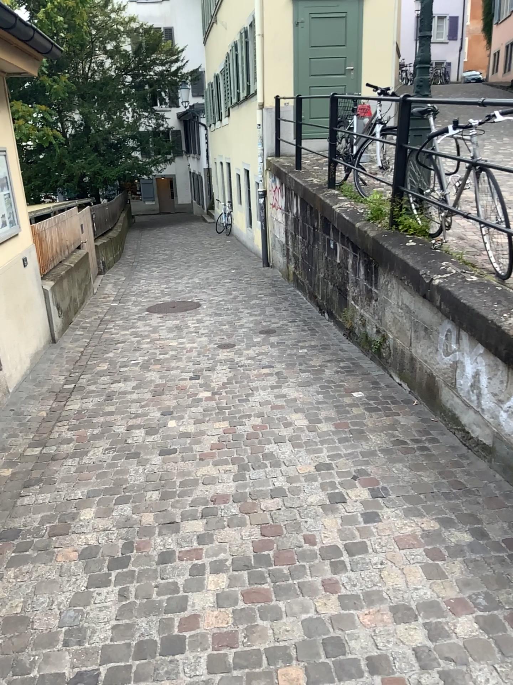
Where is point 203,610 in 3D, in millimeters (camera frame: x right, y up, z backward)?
(-198, -1040, -2152)

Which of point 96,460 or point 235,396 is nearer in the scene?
point 96,460

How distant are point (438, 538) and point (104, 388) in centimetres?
292

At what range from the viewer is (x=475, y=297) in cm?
307

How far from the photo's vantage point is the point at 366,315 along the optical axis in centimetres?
484

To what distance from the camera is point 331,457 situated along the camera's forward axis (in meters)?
3.25

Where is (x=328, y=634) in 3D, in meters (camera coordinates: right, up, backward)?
(0.26, -1.05, -2.00)

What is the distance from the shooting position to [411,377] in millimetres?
4051

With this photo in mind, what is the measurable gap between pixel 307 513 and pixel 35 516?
135 centimetres

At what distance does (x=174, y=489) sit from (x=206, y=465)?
0.96ft

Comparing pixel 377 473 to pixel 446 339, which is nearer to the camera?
pixel 377 473

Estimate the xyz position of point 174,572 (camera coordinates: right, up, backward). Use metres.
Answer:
(-0.34, -0.99, -2.37)

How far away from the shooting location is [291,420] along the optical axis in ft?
12.4

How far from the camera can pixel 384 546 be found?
245cm

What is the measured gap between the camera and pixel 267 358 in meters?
4.93

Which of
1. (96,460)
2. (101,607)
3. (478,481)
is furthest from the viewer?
(96,460)

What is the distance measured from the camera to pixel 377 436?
3465 millimetres

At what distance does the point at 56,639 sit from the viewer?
205 centimetres

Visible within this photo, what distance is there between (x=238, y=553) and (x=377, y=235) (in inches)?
105

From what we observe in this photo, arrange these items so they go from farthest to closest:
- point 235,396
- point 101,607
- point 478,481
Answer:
1. point 235,396
2. point 478,481
3. point 101,607

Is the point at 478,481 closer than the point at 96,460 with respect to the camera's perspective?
Yes

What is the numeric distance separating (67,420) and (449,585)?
2.77 metres

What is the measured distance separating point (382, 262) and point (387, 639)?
278 cm
